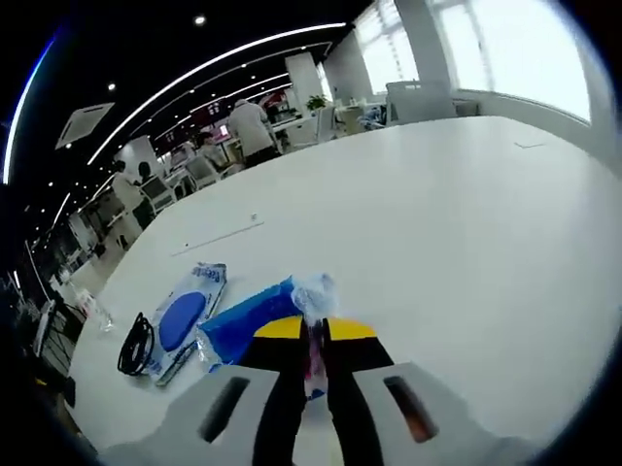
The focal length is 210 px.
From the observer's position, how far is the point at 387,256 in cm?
24.5

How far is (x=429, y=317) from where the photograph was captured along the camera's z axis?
161 millimetres

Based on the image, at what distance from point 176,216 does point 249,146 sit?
6.032 feet

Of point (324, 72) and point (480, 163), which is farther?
point (324, 72)

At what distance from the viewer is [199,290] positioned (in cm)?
27.5

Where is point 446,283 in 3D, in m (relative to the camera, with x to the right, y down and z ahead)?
(0.142, 0.059, 0.183)

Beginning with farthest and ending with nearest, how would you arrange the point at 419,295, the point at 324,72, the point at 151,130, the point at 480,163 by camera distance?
the point at 324,72 → the point at 151,130 → the point at 480,163 → the point at 419,295

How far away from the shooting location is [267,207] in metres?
0.474

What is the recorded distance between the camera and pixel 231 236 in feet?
1.347

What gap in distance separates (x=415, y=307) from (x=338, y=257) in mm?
123

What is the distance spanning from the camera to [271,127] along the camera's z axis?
2.369 metres

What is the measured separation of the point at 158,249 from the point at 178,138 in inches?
124.08

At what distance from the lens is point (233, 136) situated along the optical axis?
223.2 centimetres

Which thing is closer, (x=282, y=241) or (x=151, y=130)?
(x=282, y=241)

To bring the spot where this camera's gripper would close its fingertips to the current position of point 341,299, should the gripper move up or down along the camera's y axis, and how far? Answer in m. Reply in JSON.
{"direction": "down", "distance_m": 0.021}

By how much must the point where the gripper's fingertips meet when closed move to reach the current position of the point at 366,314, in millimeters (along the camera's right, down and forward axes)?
(41, 30, 63)

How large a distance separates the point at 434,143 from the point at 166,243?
91.1 cm

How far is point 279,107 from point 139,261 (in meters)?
5.724

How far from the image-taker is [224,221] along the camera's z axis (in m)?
0.488

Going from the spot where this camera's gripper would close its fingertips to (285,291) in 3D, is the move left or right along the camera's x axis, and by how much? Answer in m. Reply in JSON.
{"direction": "left", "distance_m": 0.028}

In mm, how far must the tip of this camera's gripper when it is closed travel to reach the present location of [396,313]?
91

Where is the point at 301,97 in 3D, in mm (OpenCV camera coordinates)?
(-324, -3371, 4488)

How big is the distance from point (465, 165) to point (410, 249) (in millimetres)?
327

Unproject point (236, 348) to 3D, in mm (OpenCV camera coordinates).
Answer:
(-60, 91, 131)

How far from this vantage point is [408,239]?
257mm

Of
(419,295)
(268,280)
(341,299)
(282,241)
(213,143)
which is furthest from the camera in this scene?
(213,143)
